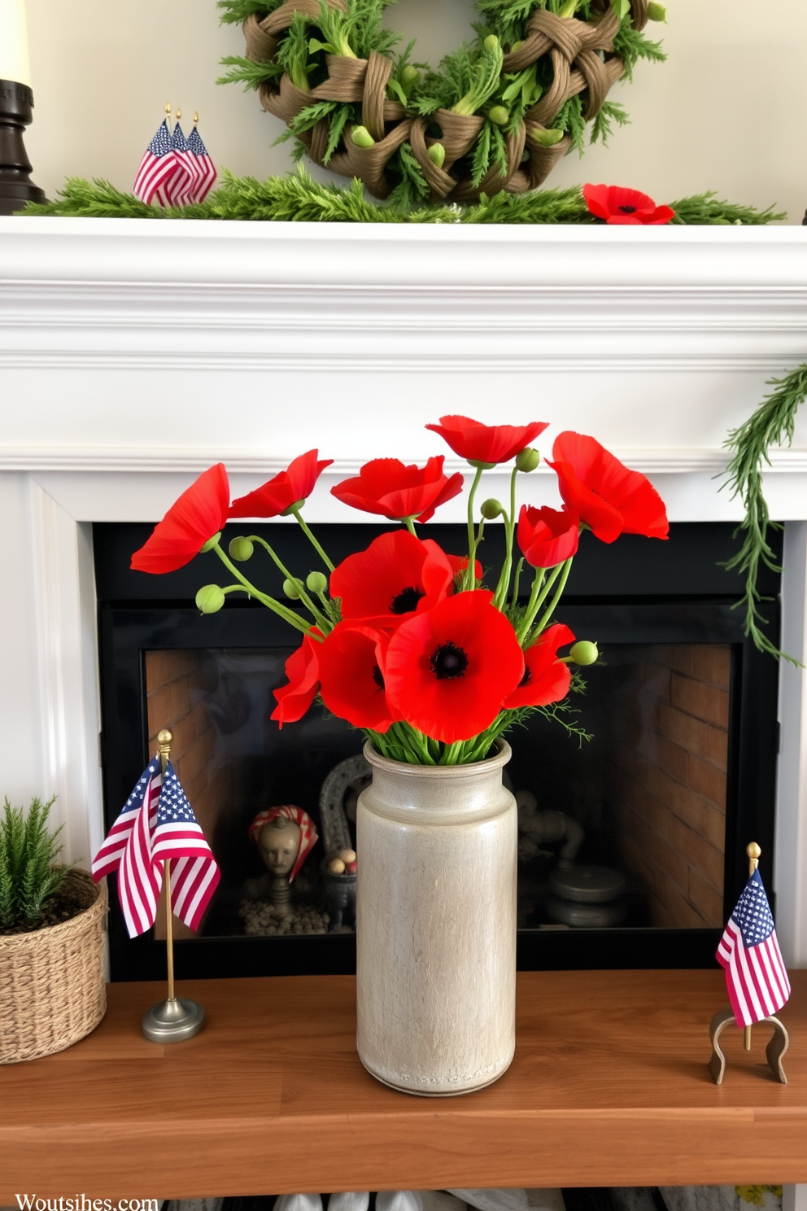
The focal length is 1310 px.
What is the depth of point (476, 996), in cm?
118.1
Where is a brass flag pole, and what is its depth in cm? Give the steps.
Pixel: (169, 1009)
Opposite edges: (165, 731), (174, 1040)
Span in pixels = √((174 − 165)² + (1040 − 731)²) = 309 px
True span ≈ 30.8 cm
Depth = focal length × true span ÷ span in pixels = 1310 × 30.8 ÷ 309 = 130.6 cm
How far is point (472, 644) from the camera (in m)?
1.053
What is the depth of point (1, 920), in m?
1.254
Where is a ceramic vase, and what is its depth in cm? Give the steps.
Pixel: (436, 923)
Opposite edges: (436, 1095), (438, 768)
Span in pixels = √((438 − 436)² + (1095 − 768)²) = 327 px
True span ≈ 29.3 cm
Depth = focal length × true span ÷ span in pixels = 1310 × 29.3 ÷ 327 = 117.4 cm
